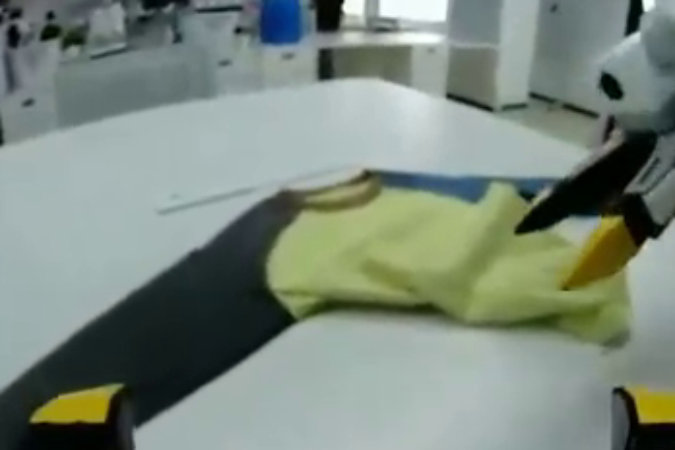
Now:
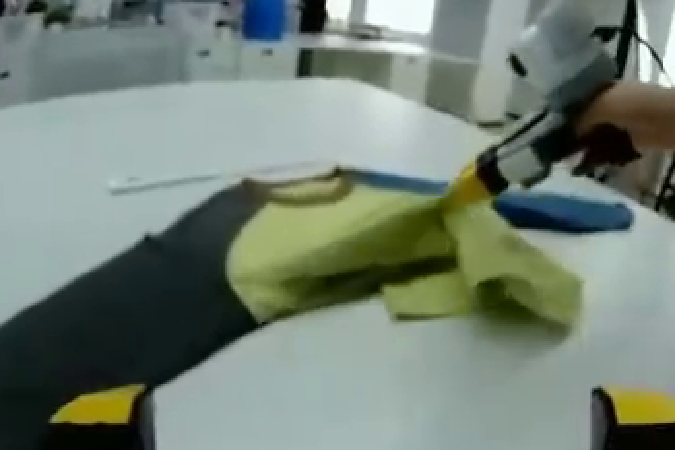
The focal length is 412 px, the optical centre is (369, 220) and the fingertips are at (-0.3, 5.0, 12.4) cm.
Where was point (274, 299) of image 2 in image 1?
[315, 303]
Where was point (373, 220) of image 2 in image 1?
[404, 220]
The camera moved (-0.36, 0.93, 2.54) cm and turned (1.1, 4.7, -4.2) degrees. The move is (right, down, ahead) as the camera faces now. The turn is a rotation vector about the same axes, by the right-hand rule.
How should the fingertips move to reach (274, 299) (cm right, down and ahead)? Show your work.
Match in image 1: (315, 303)
Lens distortion: small
Without the rotation = (315, 303) rotated by (-1.1, -4.7, 4.2) degrees = (274, 307)
Shift in y = 307 − 299 = 8 px, too small to triangulate
Estimated depth ≈ 28.1 cm
Right of the camera ≈ -6.7 cm
Down from the camera ≈ 5.6 cm
Offset = (right, down, depth) − fingertips = (-6.7, 5.6, 28.1) − (-0.3, 5.0, 12.4) = (-6.4, 0.6, 15.7) cm
Is that point where the fingertips would close? no
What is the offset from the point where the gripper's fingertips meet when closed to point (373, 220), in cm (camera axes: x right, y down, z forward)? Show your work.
Match in image 1: (404, 220)
Lens distortion: small
Without the rotation = (404, 220) rotated by (-1.1, -4.7, 4.2) degrees = (370, 229)
Shift in y = 229 − 220 = 9 px, too small to triangulate
Estimated depth ≈ 32.4 cm
Right of the camera = (x − centre x) × depth ÷ focal length = (373 − 369) × 32.4 ÷ 412 = 0.3 cm
Down from the camera = (y − centre y) × depth ÷ focal length = (220 − 220) × 32.4 ÷ 412 = 0.0 cm
Offset = (right, down, depth) − fingertips = (0.3, 0.0, 32.4) − (-0.3, 5.0, 12.4) = (0.6, -5.0, 20.0) cm
Is that point where the fingertips would close? no
